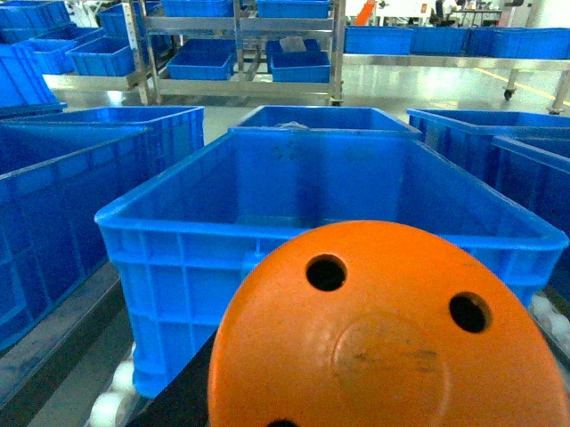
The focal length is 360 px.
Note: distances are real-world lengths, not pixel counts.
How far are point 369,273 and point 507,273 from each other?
20.1cm

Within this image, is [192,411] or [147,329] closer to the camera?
[192,411]

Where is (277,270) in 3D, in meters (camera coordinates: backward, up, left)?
(-0.077, -0.011, 0.003)

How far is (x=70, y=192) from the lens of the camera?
0.43 m

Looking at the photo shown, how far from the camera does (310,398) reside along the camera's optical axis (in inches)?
2.46

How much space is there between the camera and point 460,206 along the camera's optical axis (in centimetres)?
36.9

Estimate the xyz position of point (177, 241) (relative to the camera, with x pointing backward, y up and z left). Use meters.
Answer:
(-0.235, -0.013, 0.075)

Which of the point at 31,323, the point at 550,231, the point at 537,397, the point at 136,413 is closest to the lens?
the point at 537,397

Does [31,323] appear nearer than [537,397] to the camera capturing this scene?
No

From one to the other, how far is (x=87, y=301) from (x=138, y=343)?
5.93 inches

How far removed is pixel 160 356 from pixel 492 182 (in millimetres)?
599

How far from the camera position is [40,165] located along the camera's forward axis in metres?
0.38

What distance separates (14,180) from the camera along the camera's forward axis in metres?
0.34

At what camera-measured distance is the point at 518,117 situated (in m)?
1.02

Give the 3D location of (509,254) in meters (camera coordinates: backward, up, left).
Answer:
(-0.225, -0.021, -0.138)

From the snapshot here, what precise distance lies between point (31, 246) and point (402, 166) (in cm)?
52.9

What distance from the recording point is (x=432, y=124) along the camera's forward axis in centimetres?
85.5

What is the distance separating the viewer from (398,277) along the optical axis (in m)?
0.07

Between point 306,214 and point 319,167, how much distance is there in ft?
0.29

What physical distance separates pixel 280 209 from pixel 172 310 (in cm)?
40.6

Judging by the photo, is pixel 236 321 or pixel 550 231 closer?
pixel 236 321

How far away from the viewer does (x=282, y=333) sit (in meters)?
0.07

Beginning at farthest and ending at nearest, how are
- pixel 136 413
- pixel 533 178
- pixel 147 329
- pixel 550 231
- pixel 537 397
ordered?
pixel 533 178
pixel 136 413
pixel 147 329
pixel 550 231
pixel 537 397
